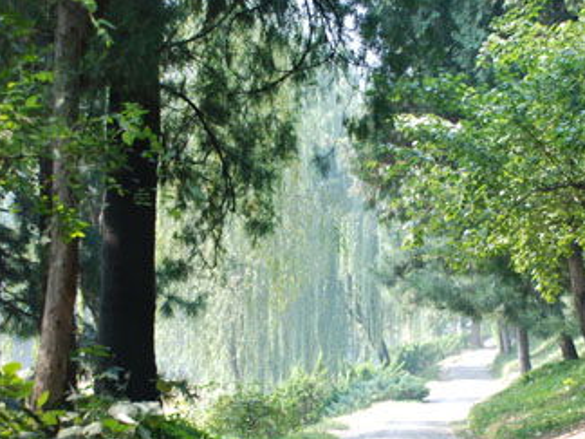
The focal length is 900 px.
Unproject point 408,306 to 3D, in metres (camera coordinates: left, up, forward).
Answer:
(-4.50, -3.35, 34.30)

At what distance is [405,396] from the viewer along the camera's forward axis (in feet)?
117

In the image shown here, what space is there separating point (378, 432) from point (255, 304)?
5.01 m

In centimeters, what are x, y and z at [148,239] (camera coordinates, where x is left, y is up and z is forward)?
(182, -26, 1152)

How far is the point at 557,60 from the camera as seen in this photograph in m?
13.0

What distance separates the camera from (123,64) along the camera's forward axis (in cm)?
918

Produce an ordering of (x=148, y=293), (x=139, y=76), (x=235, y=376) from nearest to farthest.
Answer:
(x=139, y=76) → (x=148, y=293) → (x=235, y=376)

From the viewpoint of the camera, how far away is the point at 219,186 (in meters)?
12.4

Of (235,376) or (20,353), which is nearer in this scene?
(235,376)

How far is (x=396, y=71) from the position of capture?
420 inches

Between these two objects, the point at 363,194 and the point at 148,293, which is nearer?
the point at 148,293

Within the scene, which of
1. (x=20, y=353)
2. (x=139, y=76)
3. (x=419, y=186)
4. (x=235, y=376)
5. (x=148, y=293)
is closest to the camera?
(x=139, y=76)

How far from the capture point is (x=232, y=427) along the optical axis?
1871cm

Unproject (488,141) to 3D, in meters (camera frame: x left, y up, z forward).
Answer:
(-2.80, 1.10, 12.80)

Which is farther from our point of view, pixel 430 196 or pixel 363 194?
pixel 363 194

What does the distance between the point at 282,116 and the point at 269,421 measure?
30.3 feet

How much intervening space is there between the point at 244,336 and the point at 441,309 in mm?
6514

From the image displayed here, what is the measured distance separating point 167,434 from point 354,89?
4.76 meters

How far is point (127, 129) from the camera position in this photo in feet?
19.5

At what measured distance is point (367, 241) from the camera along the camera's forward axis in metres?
33.3

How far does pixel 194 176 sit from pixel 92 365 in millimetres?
3473

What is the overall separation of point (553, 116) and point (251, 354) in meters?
14.1

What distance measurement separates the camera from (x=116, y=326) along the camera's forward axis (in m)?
11.3
